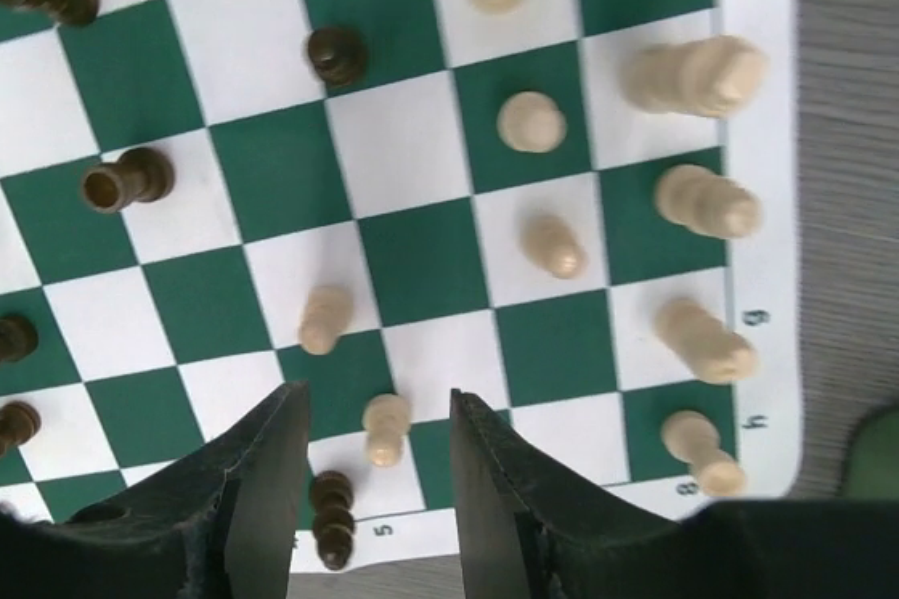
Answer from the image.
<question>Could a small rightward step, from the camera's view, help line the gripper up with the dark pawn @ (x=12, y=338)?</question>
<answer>no</answer>
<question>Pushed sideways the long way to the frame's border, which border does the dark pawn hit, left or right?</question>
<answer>right</answer>
